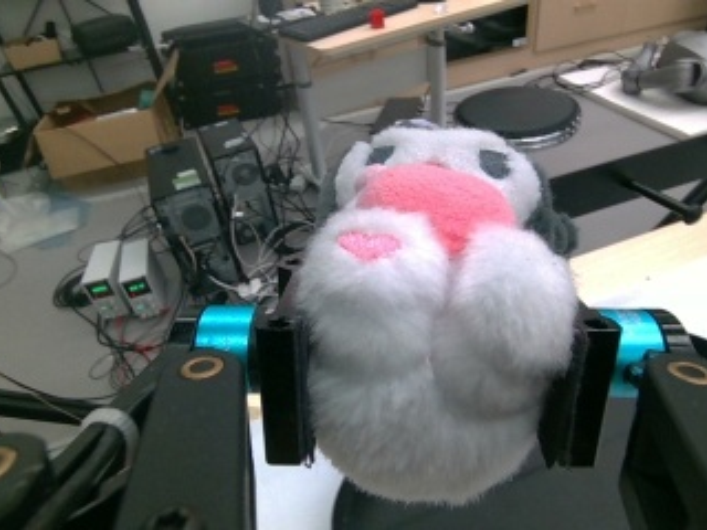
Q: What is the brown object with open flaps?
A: A cardboard box
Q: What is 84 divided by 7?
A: 12
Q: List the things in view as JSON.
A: ["plush toy", "gripper", "cardboard box", "computer towers", "power supplies", "cables", "round stool", "desk", "keyboard"]
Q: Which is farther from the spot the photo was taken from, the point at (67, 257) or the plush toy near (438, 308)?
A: the point at (67, 257)
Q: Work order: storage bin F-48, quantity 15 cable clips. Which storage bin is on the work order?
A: The storage bin is F-48.
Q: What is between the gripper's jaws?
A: It is a fluffy white and grey plush toy with pink parts.
